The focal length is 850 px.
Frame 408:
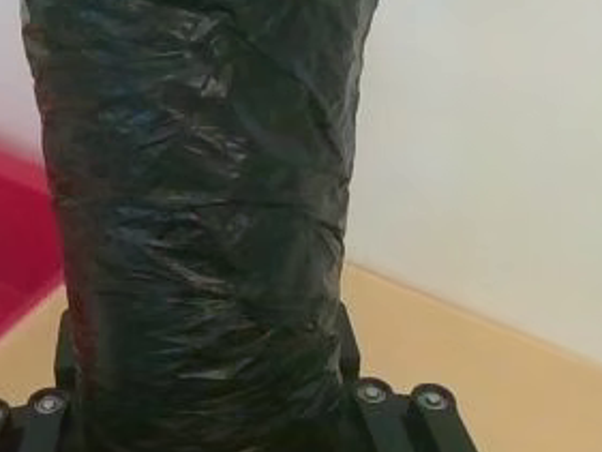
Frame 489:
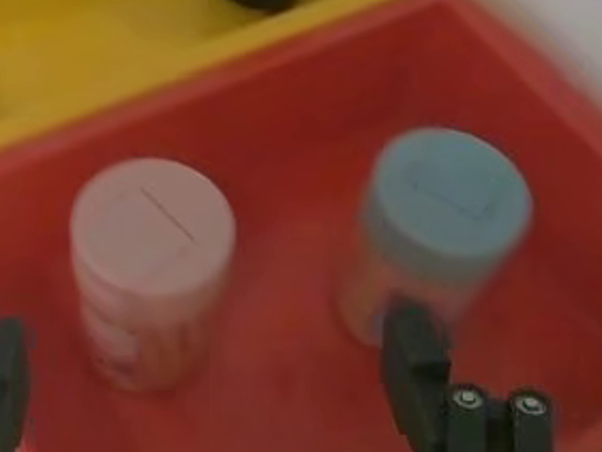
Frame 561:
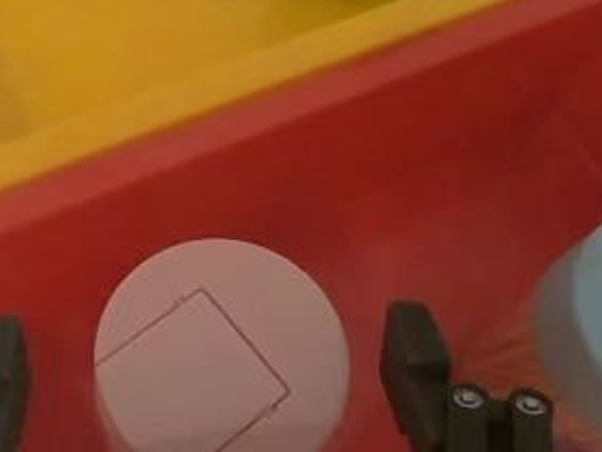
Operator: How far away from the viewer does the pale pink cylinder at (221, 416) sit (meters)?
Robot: 0.155
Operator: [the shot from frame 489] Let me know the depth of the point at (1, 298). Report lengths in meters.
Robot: 0.310
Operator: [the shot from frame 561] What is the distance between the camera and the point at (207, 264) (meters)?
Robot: 0.166
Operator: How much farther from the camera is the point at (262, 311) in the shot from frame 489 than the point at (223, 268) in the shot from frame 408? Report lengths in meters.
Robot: 0.212
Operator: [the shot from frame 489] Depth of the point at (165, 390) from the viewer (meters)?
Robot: 0.305
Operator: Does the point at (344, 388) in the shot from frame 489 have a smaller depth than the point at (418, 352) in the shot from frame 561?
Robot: no
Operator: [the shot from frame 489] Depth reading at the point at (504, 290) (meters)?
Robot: 0.348
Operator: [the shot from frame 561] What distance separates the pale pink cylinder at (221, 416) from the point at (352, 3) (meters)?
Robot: 0.189
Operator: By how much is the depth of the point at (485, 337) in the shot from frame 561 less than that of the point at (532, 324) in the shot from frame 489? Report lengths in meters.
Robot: 0.107
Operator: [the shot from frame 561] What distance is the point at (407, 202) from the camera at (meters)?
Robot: 0.269
